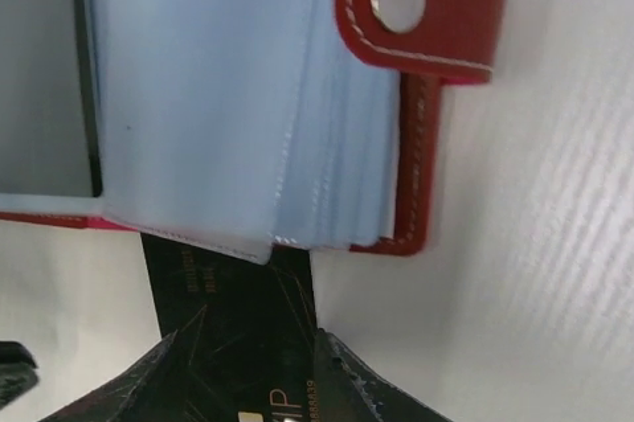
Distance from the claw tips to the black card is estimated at 26 mm.
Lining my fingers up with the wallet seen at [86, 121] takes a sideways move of 45 mm to the left.
